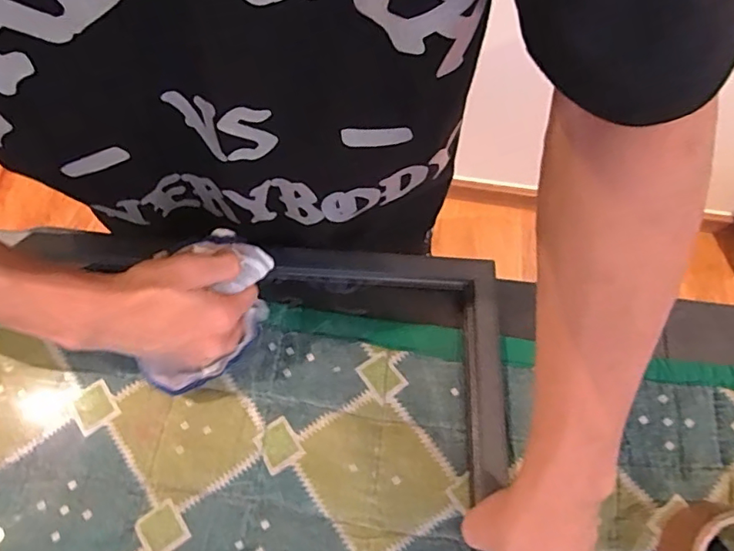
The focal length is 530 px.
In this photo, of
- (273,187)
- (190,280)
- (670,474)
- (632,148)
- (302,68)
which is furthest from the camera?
(670,474)

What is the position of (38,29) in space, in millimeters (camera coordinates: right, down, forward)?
(-143, -107, 217)

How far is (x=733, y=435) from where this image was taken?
445 millimetres

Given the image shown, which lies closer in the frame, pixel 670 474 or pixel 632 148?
pixel 632 148

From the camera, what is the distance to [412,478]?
419mm

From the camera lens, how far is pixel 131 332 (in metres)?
0.344

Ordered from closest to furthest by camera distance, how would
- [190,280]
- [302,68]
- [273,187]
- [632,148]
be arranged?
1. [632,148]
2. [302,68]
3. [190,280]
4. [273,187]

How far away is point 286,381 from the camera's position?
17.22 inches

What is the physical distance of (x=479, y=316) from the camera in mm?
459

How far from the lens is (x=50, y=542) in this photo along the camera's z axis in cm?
38.5

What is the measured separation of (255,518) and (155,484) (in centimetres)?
8.1

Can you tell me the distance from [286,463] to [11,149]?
0.940ft

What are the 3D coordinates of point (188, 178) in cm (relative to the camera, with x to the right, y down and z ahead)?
(-13.7, -7.4, 39.2)

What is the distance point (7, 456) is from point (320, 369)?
254 millimetres

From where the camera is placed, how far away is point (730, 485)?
431 millimetres

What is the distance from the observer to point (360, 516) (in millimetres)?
408

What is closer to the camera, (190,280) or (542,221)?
(542,221)

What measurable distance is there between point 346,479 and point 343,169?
238 millimetres

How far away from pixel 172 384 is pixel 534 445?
10.27 inches

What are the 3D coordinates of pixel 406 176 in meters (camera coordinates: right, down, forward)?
(0.028, -0.073, 0.386)

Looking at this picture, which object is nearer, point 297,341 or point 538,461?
point 538,461

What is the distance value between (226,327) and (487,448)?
224 mm

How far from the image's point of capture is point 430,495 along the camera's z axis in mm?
416
